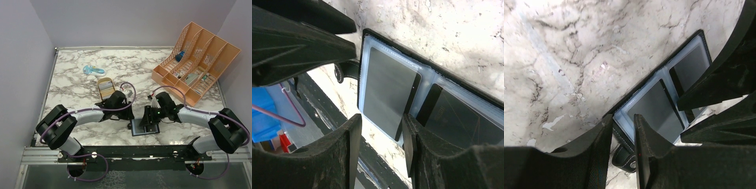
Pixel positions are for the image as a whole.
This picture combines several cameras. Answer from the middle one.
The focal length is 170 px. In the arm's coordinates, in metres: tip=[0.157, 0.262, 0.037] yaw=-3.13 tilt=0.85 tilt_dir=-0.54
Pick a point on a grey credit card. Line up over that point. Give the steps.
Grey credit card: pixel (389, 86)
Spot straight below the gripper: (394, 109)
Error right in the picture ≈ -0.006 m
Error up in the picture ≈ 0.021 m
Picture right, in the arm's axes = (cos(yaw), sin(yaw)) = (cos(-3.13), sin(-3.13)) = (-1.000, -0.012)
Picture up, in the arm's axes = (-sin(yaw), cos(yaw)) = (0.012, -1.000)
Move = error right × picture right + error up × picture up = -0.006 × (-1.000, -0.012) + 0.021 × (0.012, -1.000) = (0.006, -0.021) m
Goal = tip + move = (0.157, 0.262) + (0.006, -0.021) = (0.163, 0.241) m
Distance to move = √(0.006² + (-0.021)²) = 0.022 m
Lined up before the move (within 0.02 m)? 0.022 ≥ 0.02, so no
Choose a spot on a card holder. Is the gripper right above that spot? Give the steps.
Card holder: pixel (427, 75)
Spot straight below the gripper: (394, 109)
Error right in the picture ≈ 0.031 m
Error up in the picture ≈ 0.042 m
Picture right, in the arm's axes = (cos(yaw), sin(yaw)) = (cos(-3.13), sin(-3.13)) = (-1.000, -0.012)
Picture up, in the arm's axes = (-sin(yaw), cos(yaw)) = (0.012, -1.000)
Move = error right × picture right + error up × picture up = 0.031 × (-1.000, -0.012) + 0.042 × (0.012, -1.000) = (-0.030, -0.042) m
Goal = tip + move = (0.157, 0.262) + (-0.030, -0.042) = (0.127, 0.220) m
Distance to move = √((-0.030)² + (-0.042)²) = 0.052 m
Lined up (within 0.02 m)? 0.052 ≥ 0.02, so no
